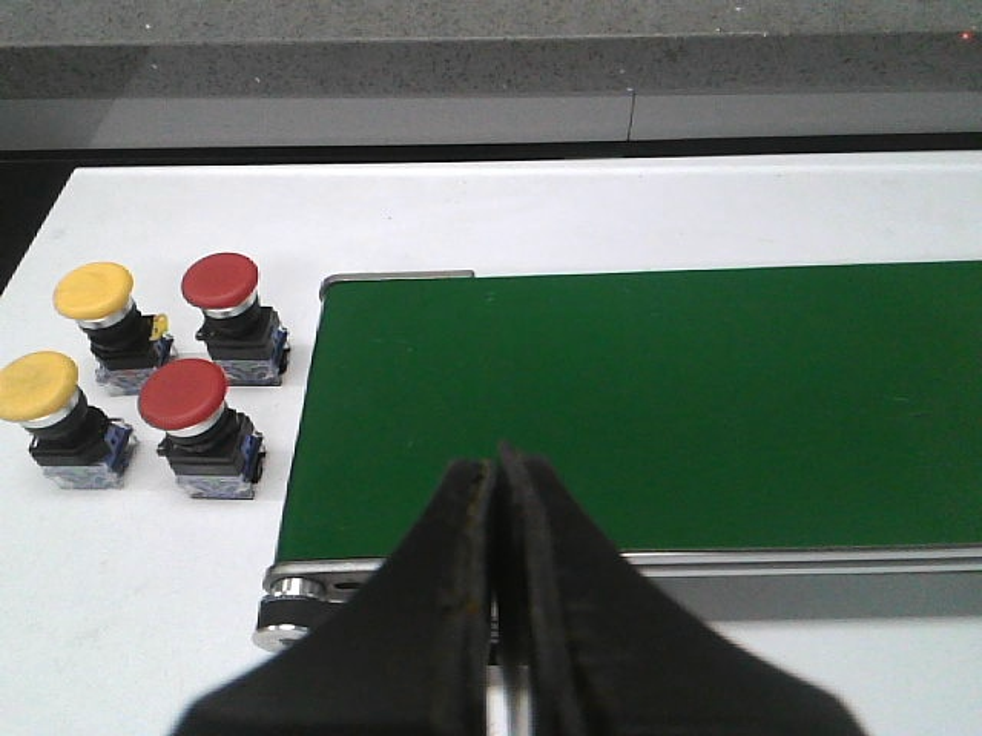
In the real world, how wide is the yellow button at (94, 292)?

Something like 3.6 centimetres.

